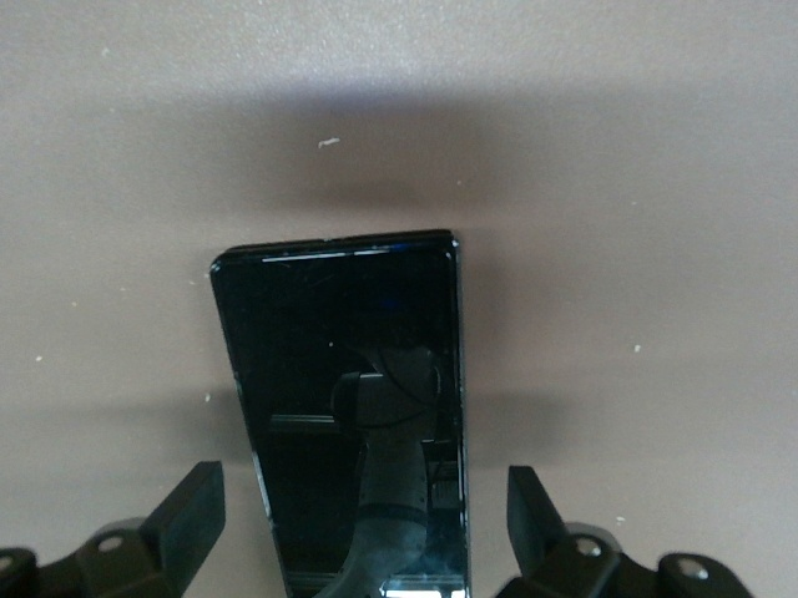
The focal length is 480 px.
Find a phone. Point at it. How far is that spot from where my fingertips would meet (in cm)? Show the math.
Where the fingertips would meet: at (370, 476), depth ≈ 16.4 cm
Phone: at (342, 327), depth ≈ 14.3 cm
Ahead = object depth - fingertip depth = 14.3 - 16.4 = -2.1 cm
Right of the fingertips ≈ -0.7 cm
Down from the fingertips ≈ -5.2 cm
Straight-line distance = √(ahead² + right² + down²) = √((-2.1)² + (-0.7)² + (-5.2)²) = 5.7 cm
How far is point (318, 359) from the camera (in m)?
0.15
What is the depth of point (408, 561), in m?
0.18
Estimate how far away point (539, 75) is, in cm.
12.5
